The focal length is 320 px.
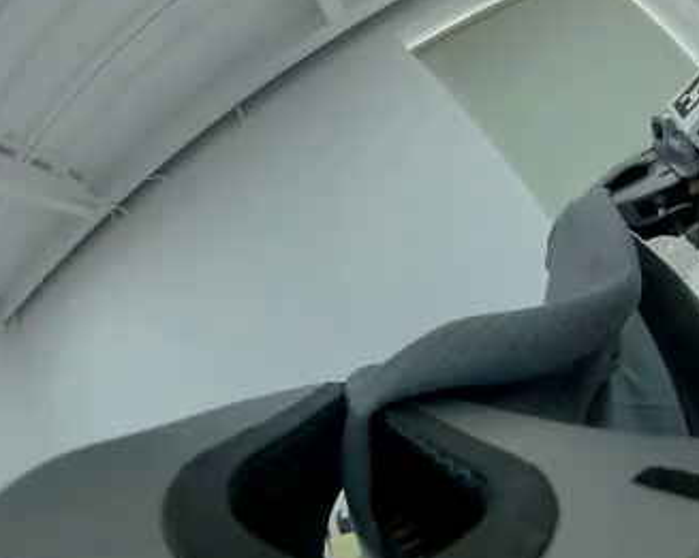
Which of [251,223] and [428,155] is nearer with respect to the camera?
[428,155]

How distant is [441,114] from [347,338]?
1135mm

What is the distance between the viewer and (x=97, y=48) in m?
0.996

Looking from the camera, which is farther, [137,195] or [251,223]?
[137,195]

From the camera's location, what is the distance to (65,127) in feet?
4.131

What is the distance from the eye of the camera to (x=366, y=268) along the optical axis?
4.755 feet

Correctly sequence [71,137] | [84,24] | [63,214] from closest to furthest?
[84,24]
[71,137]
[63,214]

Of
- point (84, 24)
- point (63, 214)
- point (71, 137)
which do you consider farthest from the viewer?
point (63, 214)

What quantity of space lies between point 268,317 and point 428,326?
764 millimetres

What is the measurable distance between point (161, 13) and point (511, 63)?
177.6cm

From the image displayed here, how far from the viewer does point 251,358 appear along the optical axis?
1.608 metres

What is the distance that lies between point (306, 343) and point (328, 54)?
1.545m

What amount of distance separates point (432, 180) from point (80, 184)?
2.108 m

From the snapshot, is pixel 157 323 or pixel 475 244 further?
pixel 157 323

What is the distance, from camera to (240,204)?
1631 mm

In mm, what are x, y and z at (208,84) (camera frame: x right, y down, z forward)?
(-787, -1053, 1473)

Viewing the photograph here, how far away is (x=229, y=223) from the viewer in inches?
64.76

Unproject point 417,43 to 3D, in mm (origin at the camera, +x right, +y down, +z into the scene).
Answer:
(394, -1282, 1463)

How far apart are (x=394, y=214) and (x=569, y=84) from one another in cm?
117.6

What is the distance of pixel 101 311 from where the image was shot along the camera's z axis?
6.308ft

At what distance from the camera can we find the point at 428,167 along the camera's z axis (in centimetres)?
137.2

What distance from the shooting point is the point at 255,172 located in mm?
1611

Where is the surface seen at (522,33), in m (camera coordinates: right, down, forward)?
(0.985, -1.316, 1.335)
